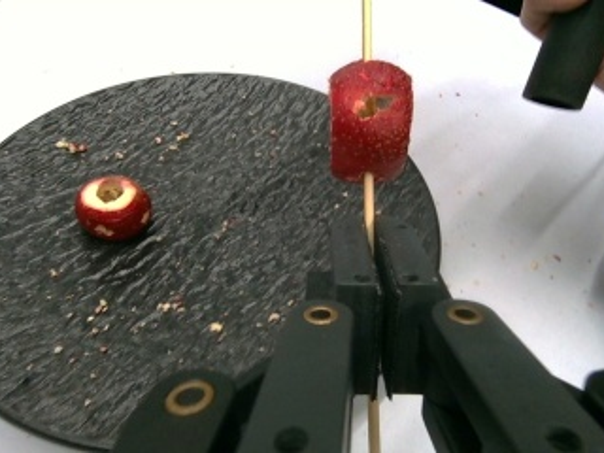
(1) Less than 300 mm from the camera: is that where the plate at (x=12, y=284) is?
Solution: Yes.
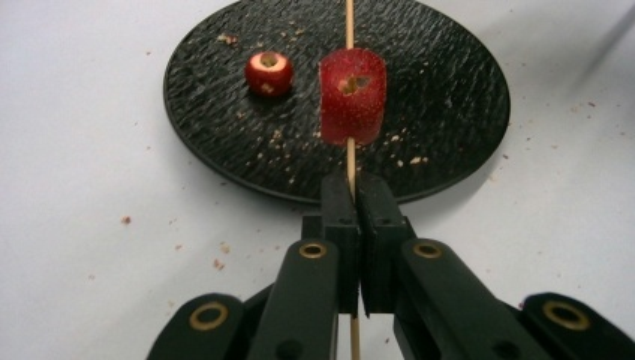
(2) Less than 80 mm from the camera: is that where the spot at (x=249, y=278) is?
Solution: No.
